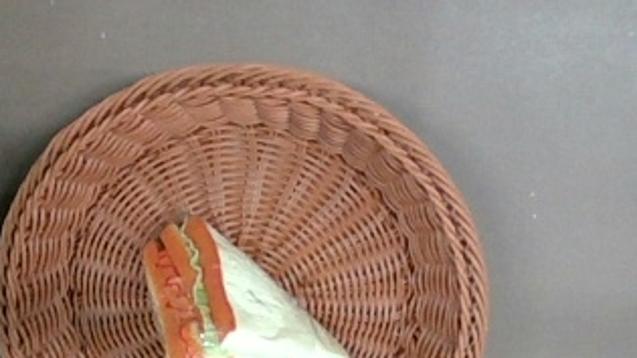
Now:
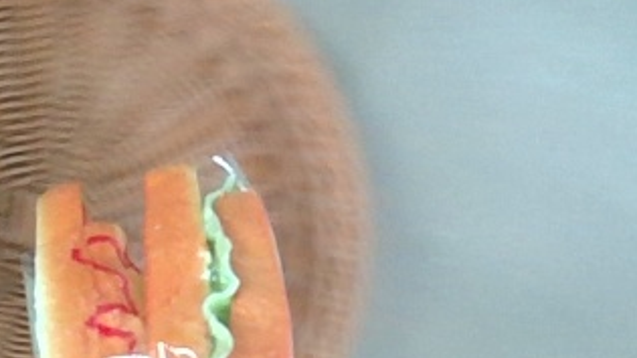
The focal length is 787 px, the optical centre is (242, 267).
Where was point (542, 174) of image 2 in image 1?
[583, 124]
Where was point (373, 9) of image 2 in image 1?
[411, 60]
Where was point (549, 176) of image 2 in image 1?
[588, 124]
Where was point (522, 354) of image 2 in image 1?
[625, 262]
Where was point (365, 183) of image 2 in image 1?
[453, 182]
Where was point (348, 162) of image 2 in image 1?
[440, 172]
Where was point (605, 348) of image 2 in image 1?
out of view
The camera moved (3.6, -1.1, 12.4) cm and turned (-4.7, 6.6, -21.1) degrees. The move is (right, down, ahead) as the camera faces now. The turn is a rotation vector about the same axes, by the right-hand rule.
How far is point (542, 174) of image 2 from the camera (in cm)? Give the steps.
Match in image 1: (583, 124)
Lens distortion: small
Without the rotation = (583, 124) rotated by (4.7, -6.6, 21.1) degrees = (524, 178)
Shift in x = 524 − 542 = -18 px
Pixels from centre = 524 − 242 = 282 px
Depth = (focal length × move right − pixels from centre × move ahead) ÷ shift = (787 × 3.6 − 282 × 12.4) ÷ (-18) = (2833.2 − 3496.8) ÷ (-18) = -663.6 ÷ (-18) = 36.9 cm
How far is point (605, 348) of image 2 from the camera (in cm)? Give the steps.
Match in image 1: out of view, so can't triangulate
Depth ≈ 40.5 cm
